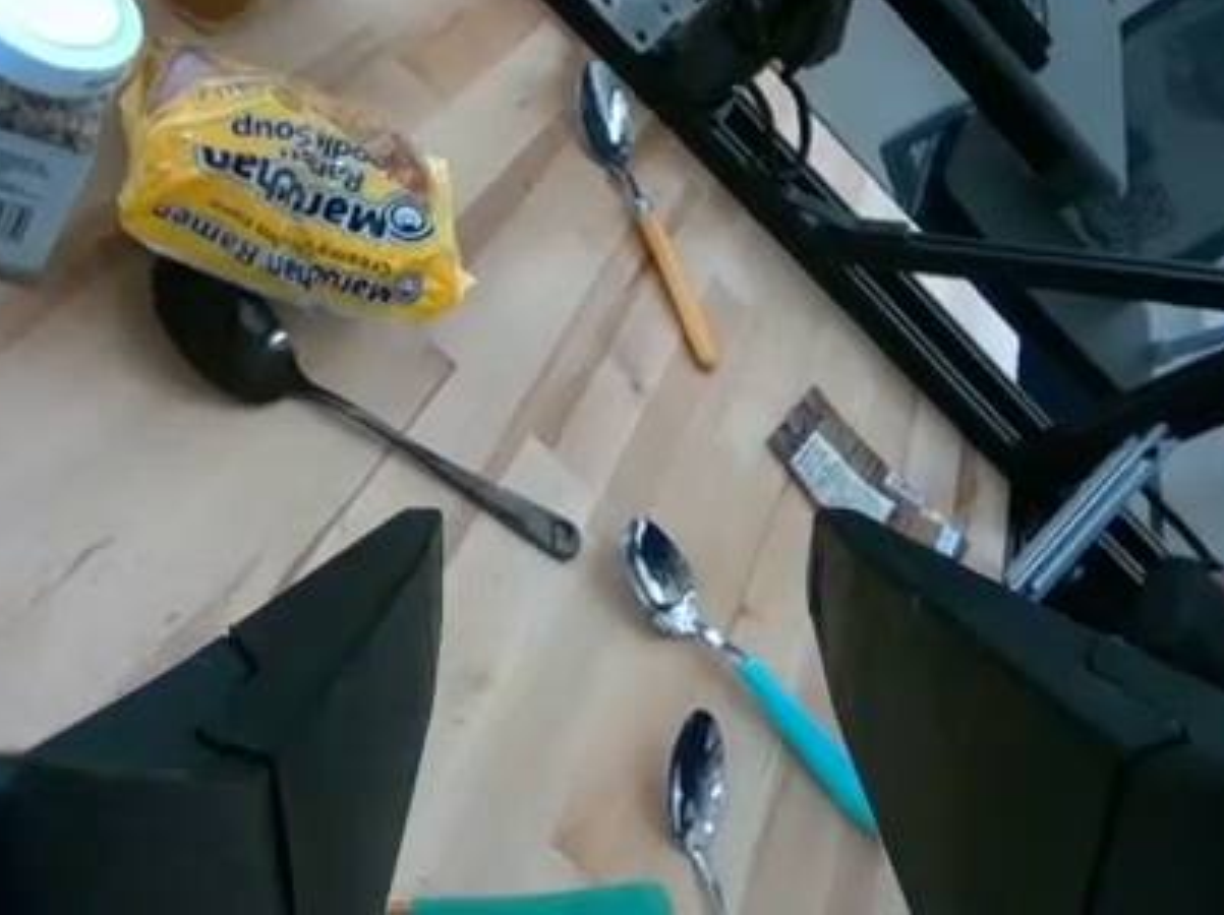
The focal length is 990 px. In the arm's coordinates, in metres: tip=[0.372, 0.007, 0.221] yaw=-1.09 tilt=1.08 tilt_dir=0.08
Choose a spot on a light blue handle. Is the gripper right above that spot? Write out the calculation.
Light blue handle: pixel (770, 684)
Spot straight below the gripper: (78, 836)
Error right in the picture: about 0.273 m
Error up in the picture: about 0.088 m
Picture right, in the arm's axes = (cos(yaw), sin(yaw)) = (cos(-1.09), sin(-1.09)) = (0.462, -0.887)
Picture up, in the arm's axes = (-sin(yaw), cos(yaw)) = (0.887, 0.462)
Move = error right * picture right + error up * picture up = 0.273 * (0.462, -0.887) + 0.088 * (0.887, 0.462) = (0.204, -0.201) m
Goal = tip + move = (0.372, 0.007) + (0.204, -0.201) = (0.576, -0.194) m
Length of the move = sqrt(0.204^2 + (-0.201)^2) = 0.286 m
Lined up (within 0.02 m)? 0.286 >= 0.02, so no
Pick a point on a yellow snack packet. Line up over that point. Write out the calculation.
Yellow snack packet: pixel (282, 193)
Spot straight below the gripper: (78, 836)
Error right in the picture: about 0.003 m
Error up in the picture: about 0.199 m
Picture right, in the arm's axes = (cos(yaw), sin(yaw)) = (cos(-1.09), sin(-1.09)) = (0.462, -0.887)
Picture up, in the arm's axes = (-sin(yaw), cos(yaw)) = (0.887, 0.462)
Move = error right * picture right + error up * picture up = 0.003 * (0.462, -0.887) + 0.199 * (0.887, 0.462) = (0.178, 0.089) m
Goal = tip + move = (0.372, 0.007) + (0.178, 0.089) = (0.550, 0.096) m
Length of the move = sqrt(0.178^2 + 0.089^2) = 0.199 m
Lined up before moving (within 0.02 m)? 0.199 >= 0.02, so no
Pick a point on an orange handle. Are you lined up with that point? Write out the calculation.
Orange handle: pixel (703, 349)
Spot straight below the gripper: (78, 836)
Error right in the picture: about 0.257 m
Error up in the picture: about 0.268 m
Picture right, in the arm's axes = (cos(yaw), sin(yaw)) = (cos(-1.09), sin(-1.09)) = (0.462, -0.887)
Picture up, in the arm's axes = (-sin(yaw), cos(yaw)) = (0.887, 0.462)
Move = error right * picture right + error up * picture up = 0.257 * (0.462, -0.887) + 0.268 * (0.887, 0.462) = (0.356, -0.104) m
Goal = tip + move = (0.372, 0.007) + (0.356, -0.104) = (0.728, -0.097) m
Length of the move = sqrt(0.356^2 + (-0.104)^2) = 0.371 m
Lined up (within 0.02 m)? 0.371 >= 0.02, so no
